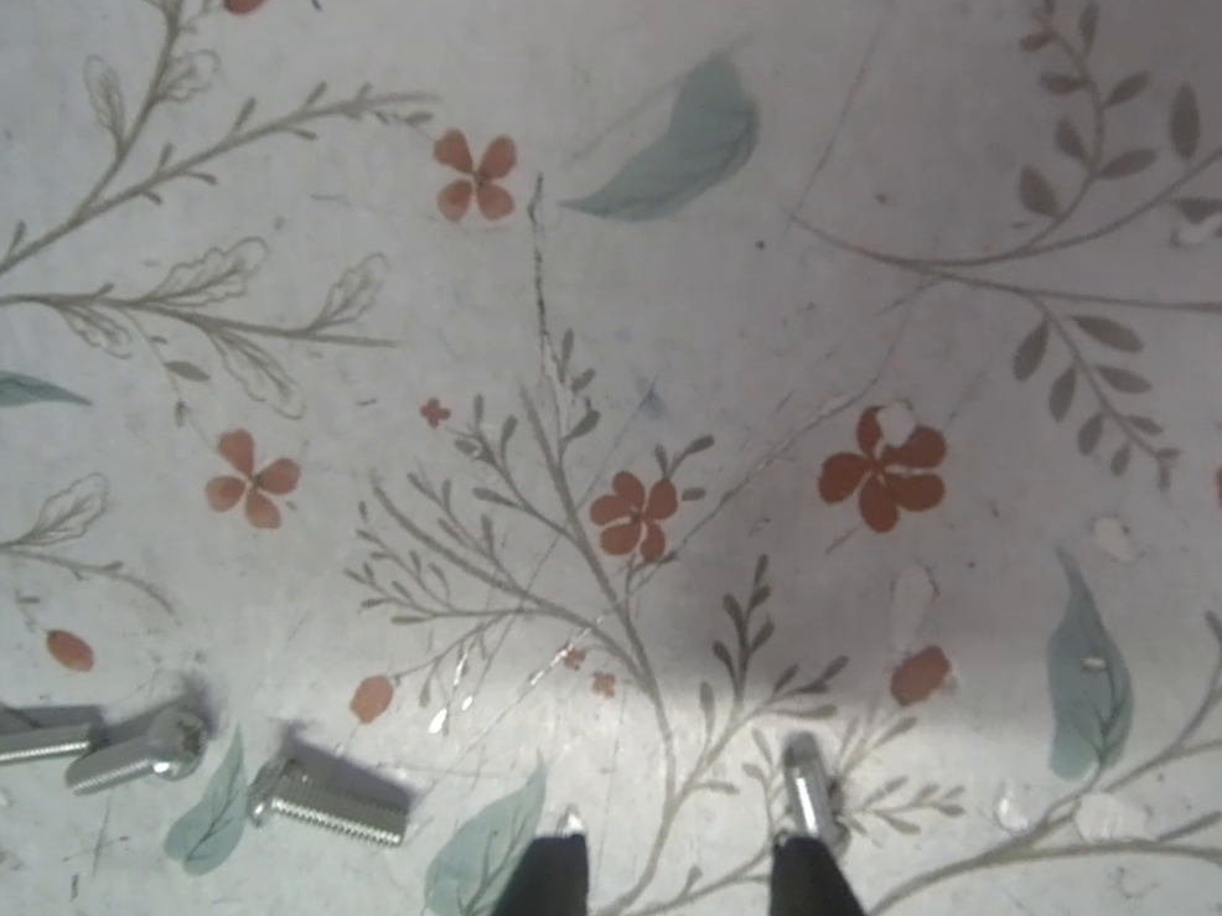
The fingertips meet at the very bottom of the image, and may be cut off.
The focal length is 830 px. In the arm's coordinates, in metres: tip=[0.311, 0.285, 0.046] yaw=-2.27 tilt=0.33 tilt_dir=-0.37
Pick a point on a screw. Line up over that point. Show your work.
Screw: pixel (167, 748)
Spot straight below the gripper: (703, 732)
Error right in the image ≈ -0.082 m
Error up in the image ≈ -0.004 m
Image right, in the arm's axes = (cos(yaw), sin(yaw)) = (cos(-2.27), sin(-2.27)) = (-0.644, -0.765)
Image up, in the arm's axes = (-sin(yaw), cos(yaw)) = (0.765, -0.644)
Move = error right × image right + error up × image up = -0.082 × (-0.644, -0.765) + (-0.004) × (0.765, -0.644) = (0.050, 0.065) m
Target = tip + move = (0.311, 0.285) + (0.050, 0.065) = (0.361, 0.350) m
Distance to move = √(0.050² + 0.065²) = 0.082 m
Lined up to begin with (within 0.02 m)? 0.082 ≥ 0.02, so no
